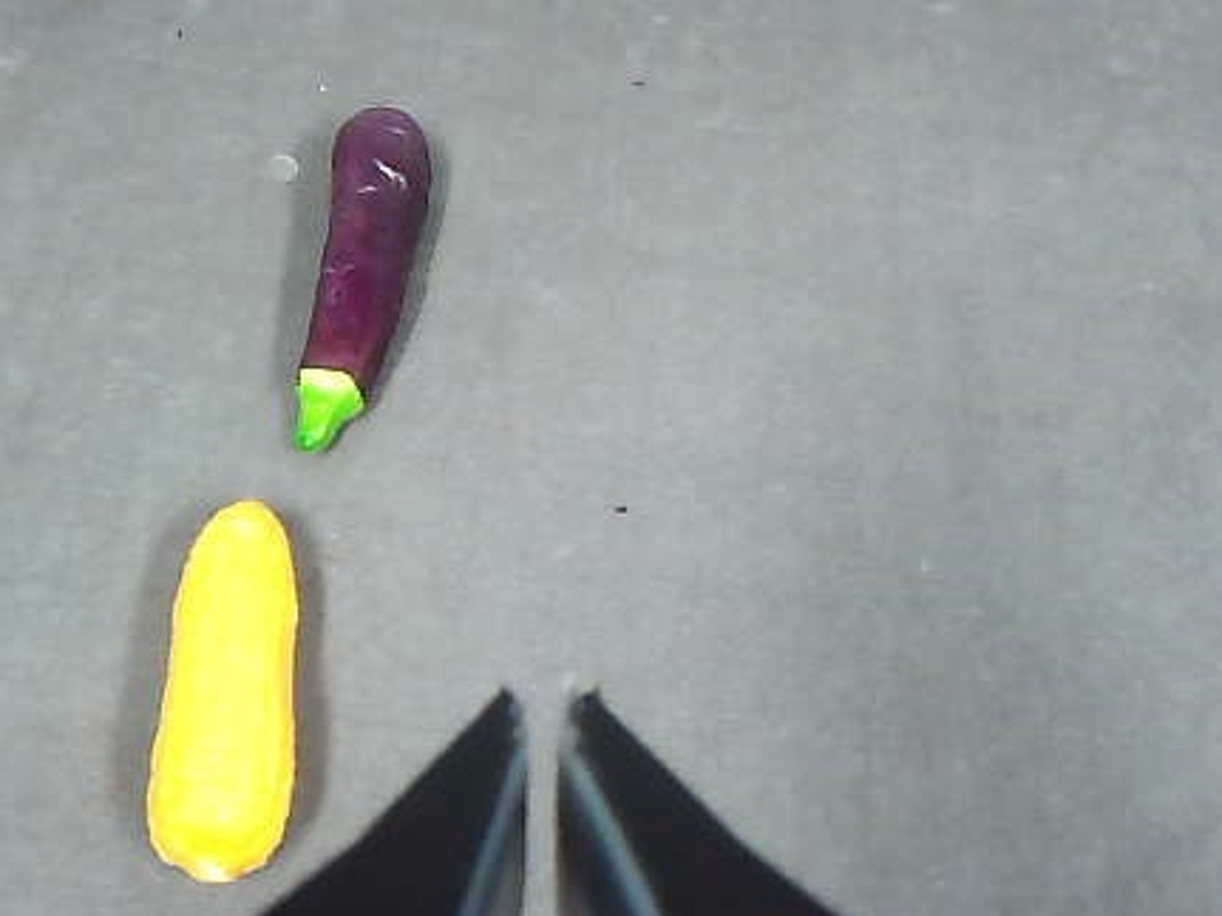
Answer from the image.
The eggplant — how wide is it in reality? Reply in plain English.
The eggplant is approximately 1.3 inches in width.

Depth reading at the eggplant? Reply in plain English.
The eggplant has a depth from the camera of 21.0 inches.

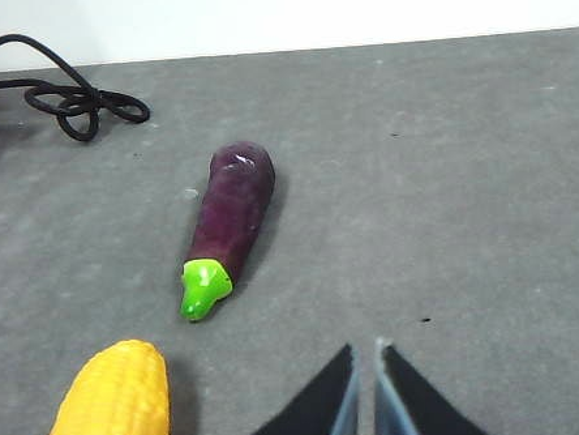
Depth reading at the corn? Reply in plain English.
The corn has a depth from the camera of 8.6 inches.

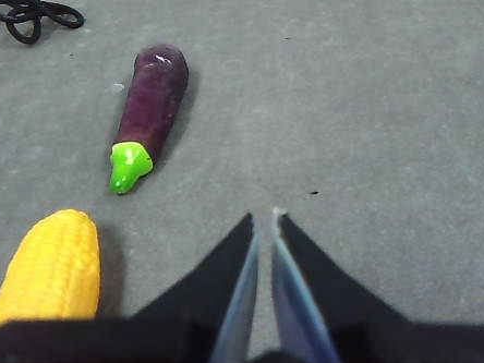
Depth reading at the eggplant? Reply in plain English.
The eggplant has a depth from the camera of 15.0 inches.

